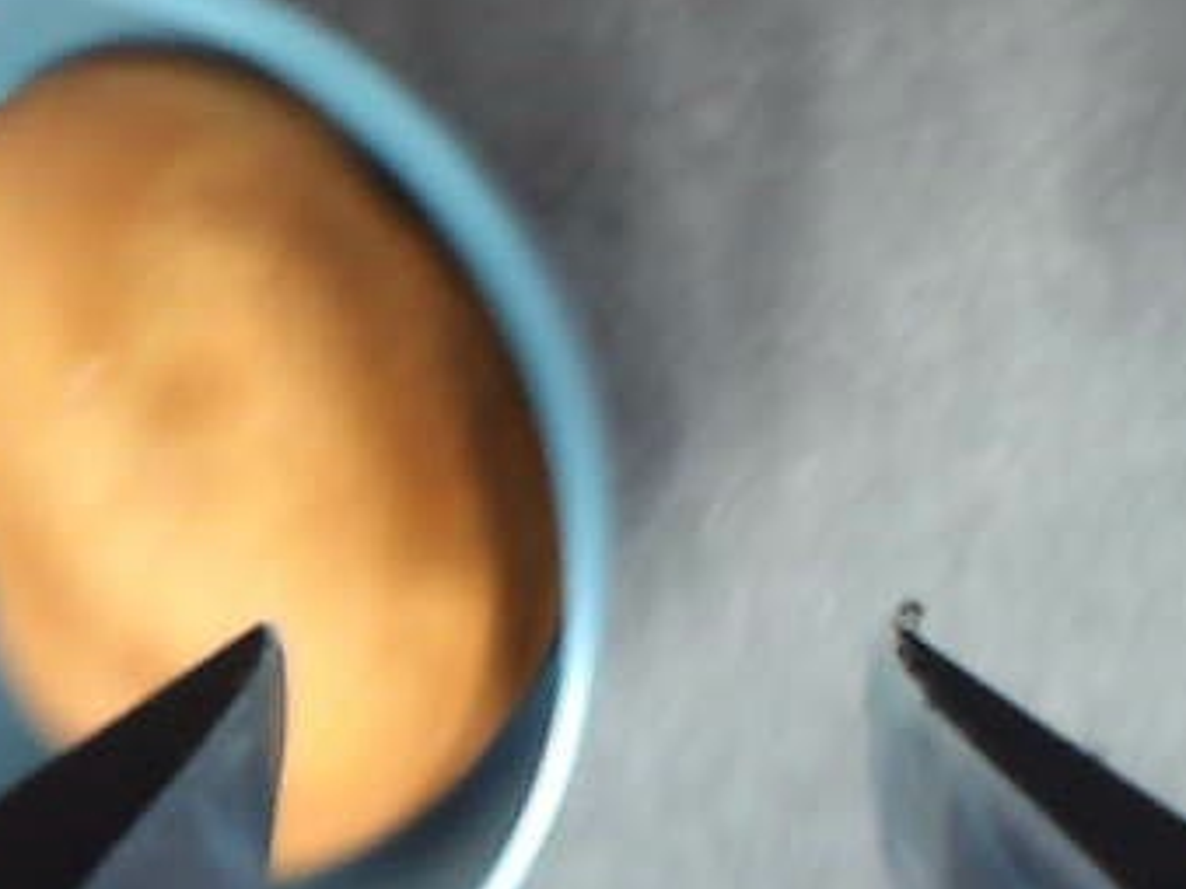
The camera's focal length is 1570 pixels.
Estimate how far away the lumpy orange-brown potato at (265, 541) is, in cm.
17.0
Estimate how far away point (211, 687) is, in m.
0.12
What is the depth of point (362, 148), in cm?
17.4
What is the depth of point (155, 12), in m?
0.16
